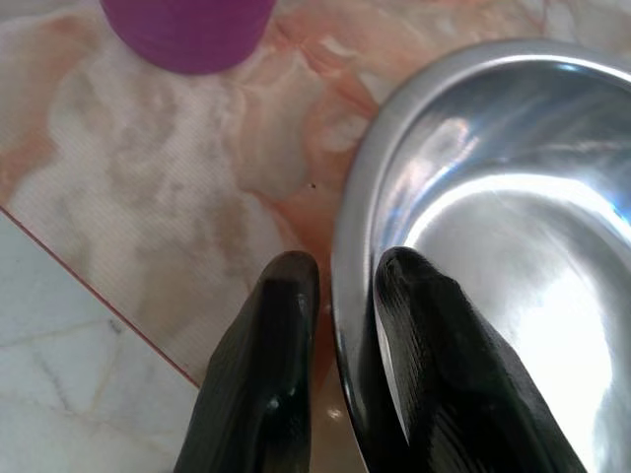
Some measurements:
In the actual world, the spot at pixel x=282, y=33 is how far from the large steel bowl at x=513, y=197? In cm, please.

~11.3 cm

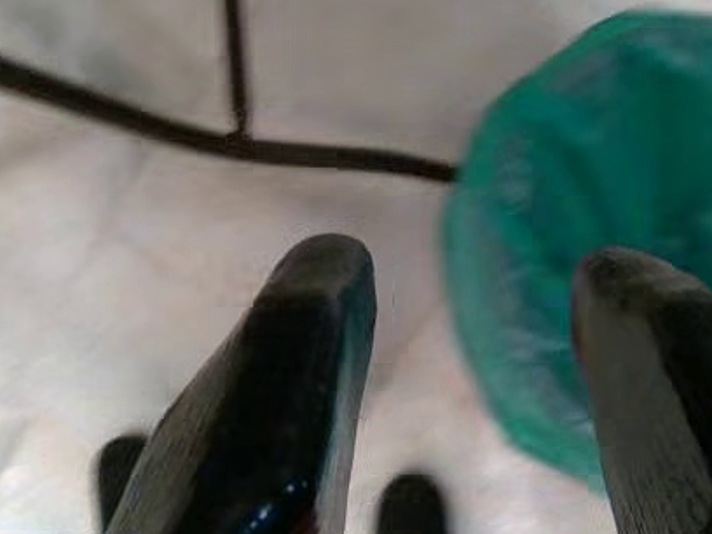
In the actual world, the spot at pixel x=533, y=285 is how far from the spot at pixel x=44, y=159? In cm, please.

~58.3 cm

